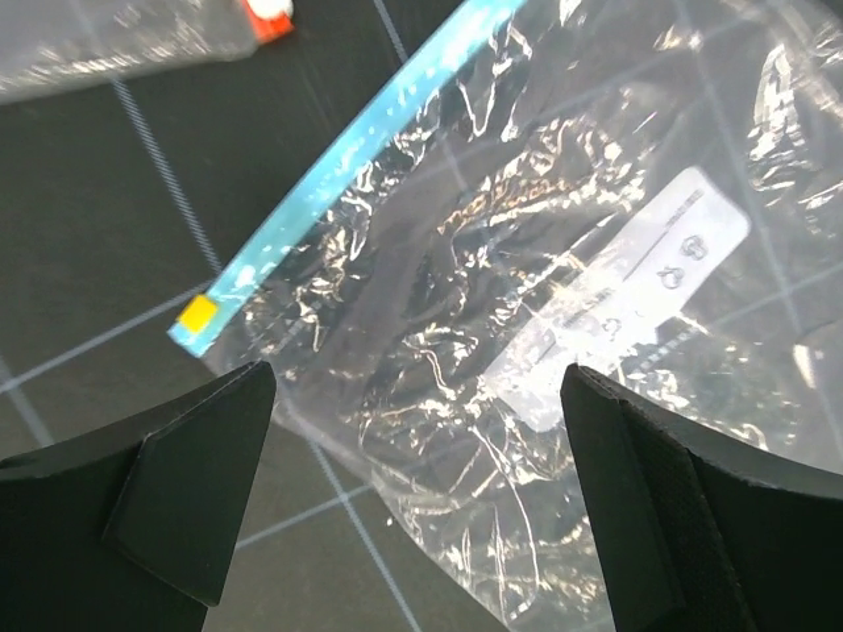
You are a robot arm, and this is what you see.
**Question:** The distance from the gripper fingertips to the white label @ (663, 256) is what? Tell me briefly.
**Answer:** 0.127 m.

**Question:** How far must the jaws travel forward to reach the level of the small yellow tag @ (198, 315)? Tell me briefly.
**Answer:** Looks like 0.049 m.

**Question:** You're trying to reach the small yellow tag @ (198, 315). Move left or right? Tell me briefly.
**Answer:** Hmm, left.

